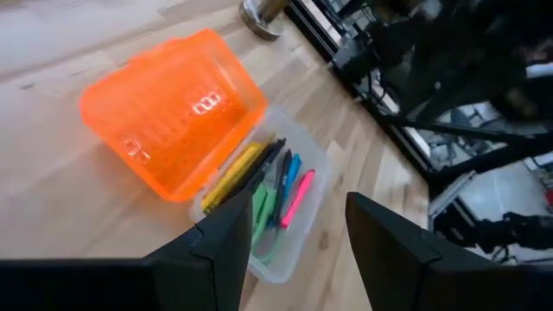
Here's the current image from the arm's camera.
- forward distance from the fingertips along the tool axis to the pink pen at (297, 199): 0.238 meters
